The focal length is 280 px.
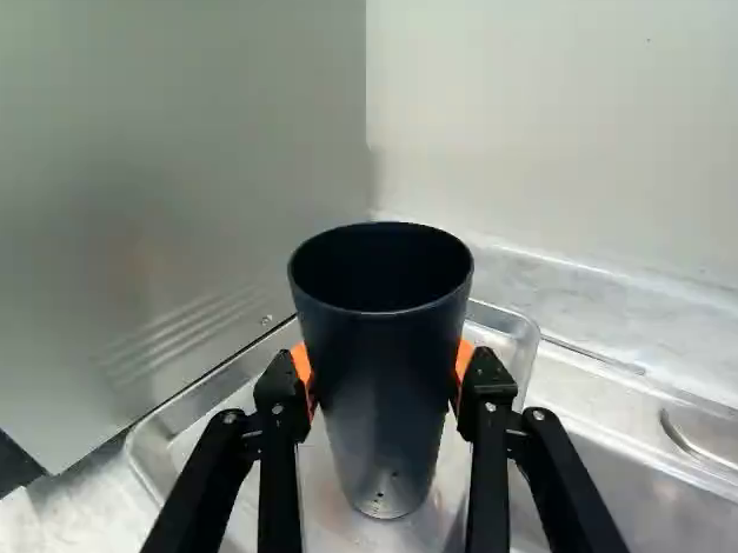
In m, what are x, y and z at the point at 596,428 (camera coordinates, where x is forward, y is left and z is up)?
(0.229, -0.198, -0.133)

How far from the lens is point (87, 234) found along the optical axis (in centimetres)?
15.9

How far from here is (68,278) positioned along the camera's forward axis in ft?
0.517

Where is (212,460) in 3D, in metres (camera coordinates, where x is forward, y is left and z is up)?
(0.102, 0.057, -0.067)

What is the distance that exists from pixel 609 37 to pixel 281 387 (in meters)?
0.371

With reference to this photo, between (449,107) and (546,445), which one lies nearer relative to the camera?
(546,445)

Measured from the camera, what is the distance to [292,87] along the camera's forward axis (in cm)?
23.6

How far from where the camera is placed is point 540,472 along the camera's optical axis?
0.101 metres

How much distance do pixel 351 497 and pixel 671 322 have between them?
1.119 ft

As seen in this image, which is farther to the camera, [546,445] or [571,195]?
[571,195]

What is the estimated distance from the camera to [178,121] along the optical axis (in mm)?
179

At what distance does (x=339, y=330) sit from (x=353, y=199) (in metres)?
0.275

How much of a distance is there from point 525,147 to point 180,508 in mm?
379

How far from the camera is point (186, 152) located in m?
0.188

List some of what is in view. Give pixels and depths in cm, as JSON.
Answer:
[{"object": "shiny metal tray", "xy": [512, 333], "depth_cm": 31.8}]

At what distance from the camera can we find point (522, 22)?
26.3 cm

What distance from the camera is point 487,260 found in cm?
34.8

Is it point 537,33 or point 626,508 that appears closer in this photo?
point 626,508
